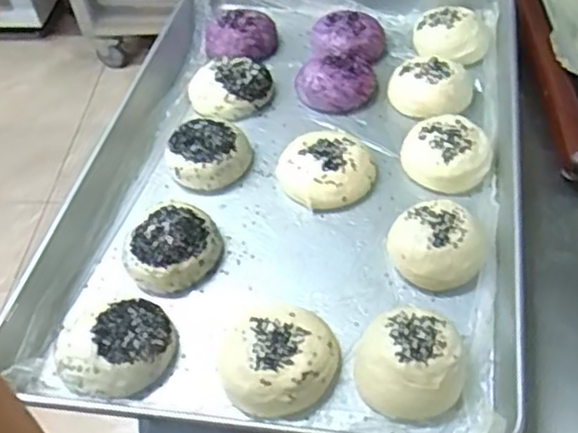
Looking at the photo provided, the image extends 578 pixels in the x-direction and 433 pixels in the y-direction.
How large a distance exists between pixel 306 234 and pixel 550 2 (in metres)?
0.407

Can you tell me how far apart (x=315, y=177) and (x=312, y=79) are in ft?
0.487

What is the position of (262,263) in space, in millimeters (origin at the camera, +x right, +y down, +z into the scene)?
(-23, 42, 610)

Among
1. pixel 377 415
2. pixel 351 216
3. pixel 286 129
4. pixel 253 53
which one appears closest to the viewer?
pixel 377 415

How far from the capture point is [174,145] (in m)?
0.675

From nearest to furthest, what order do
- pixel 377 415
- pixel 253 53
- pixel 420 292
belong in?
pixel 377 415 < pixel 420 292 < pixel 253 53

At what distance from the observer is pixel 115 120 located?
0.761m

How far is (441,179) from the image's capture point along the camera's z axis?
24.77 inches

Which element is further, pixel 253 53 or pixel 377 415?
pixel 253 53

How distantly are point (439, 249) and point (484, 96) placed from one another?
25.3cm

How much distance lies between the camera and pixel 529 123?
2.322ft

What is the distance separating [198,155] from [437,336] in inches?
11.66

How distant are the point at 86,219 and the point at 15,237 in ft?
4.211

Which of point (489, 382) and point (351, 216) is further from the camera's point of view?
point (351, 216)

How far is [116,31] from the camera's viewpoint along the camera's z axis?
84.41 inches

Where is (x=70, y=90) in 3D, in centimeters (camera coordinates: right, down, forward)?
(-69.8, -40.5, 225.4)

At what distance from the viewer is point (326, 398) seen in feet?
1.701

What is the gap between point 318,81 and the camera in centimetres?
73.2

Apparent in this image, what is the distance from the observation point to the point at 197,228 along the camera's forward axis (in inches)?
23.68

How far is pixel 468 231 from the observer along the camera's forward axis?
56.2 centimetres

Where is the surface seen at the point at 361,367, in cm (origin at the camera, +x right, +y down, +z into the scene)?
(5.4, 11.4, 50.1)

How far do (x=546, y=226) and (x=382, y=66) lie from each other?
287 mm

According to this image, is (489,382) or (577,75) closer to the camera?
(489,382)
